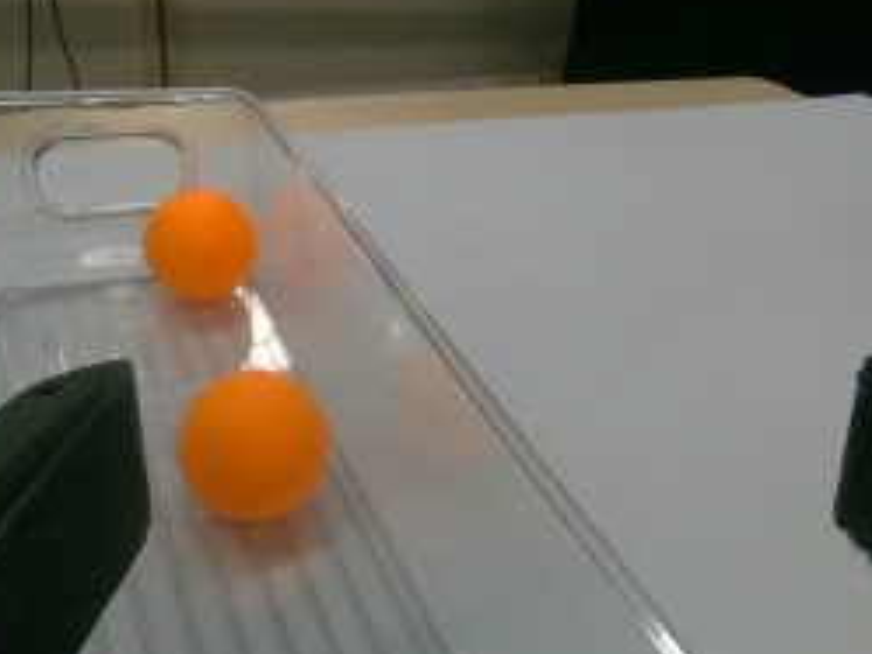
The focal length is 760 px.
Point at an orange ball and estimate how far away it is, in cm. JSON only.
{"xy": [257, 431], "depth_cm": 19.3}
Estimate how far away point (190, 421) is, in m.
0.198
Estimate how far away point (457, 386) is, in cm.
27.3
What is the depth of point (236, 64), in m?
1.537
